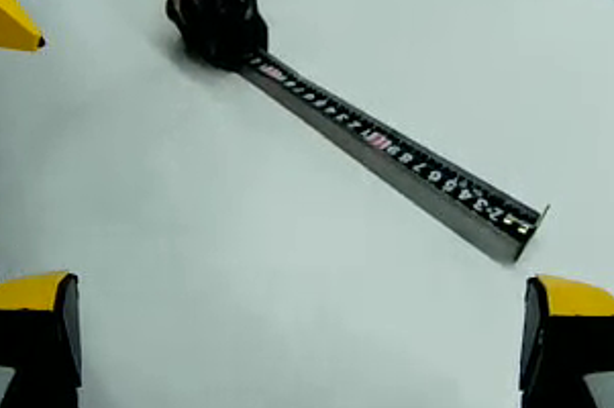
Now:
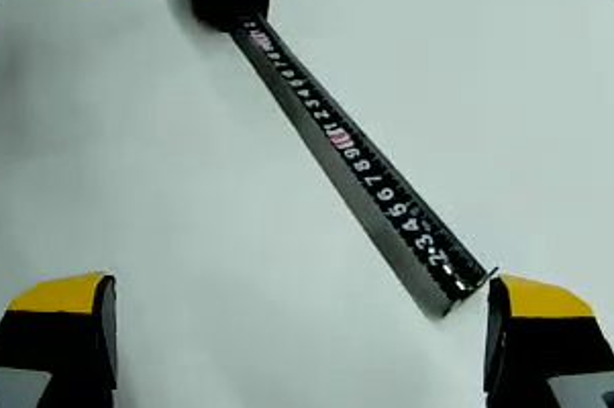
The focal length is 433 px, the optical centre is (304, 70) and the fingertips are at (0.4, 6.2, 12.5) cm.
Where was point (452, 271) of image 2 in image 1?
[512, 221]
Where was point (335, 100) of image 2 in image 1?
[360, 110]
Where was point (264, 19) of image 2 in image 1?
[267, 53]
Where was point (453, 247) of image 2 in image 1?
[506, 202]
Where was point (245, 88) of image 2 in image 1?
[270, 118]
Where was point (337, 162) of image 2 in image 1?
[384, 162]
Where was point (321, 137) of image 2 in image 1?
[361, 145]
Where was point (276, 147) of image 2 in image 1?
[318, 164]
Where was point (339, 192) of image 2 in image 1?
[392, 187]
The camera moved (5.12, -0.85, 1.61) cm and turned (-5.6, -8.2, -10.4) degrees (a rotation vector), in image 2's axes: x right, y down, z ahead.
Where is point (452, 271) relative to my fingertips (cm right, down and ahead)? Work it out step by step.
Match in image 1: (512, 221)
Lens distortion: too large to triangulate
Depth by eye ≈ 15.9 cm
Right of the camera ≈ 6.2 cm
Down from the camera ≈ 8.4 cm
Offset = (right, down, depth) - fingertips = (6.2, 8.4, 15.9) - (0.4, 6.2, 12.5) = (5.8, 2.2, 3.4) cm
Would closing now pinch that exact spot? no
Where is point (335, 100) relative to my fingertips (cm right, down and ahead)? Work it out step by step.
Match in image 1: (360, 110)
Lens distortion: small
With the camera's turn undone = (360, 110) rotated by (5.6, 8.2, 10.4) degrees = (419, 84)
Disparity in x = 419 - 335 = 84 px
Pixels from centre = 419 - 304 = 115 px
Depth = (focal length * move right - pixels from centre * move ahead) / disparity = (433 * 5.12 - 115 * 1.61) / 84 = (2216.96 - 185.15) / 84 = 2031.81 / 84 = 24.2 cm
Right of the camera = (x - centre x) * depth / focal length = (335 - 304) * 24.2 / 433 = 1.7 cm
Down from the camera = (y - centre y) * depth / focal length = (100 - 70) * 24.2 / 433 = 1.7 cm
Offset = (right, down, depth) - fingertips = (1.7, 1.7, 24.2) - (0.4, 6.2, 12.5) = (1.3, -4.5, 11.7) cm
Would closing now pinch that exact spot? no
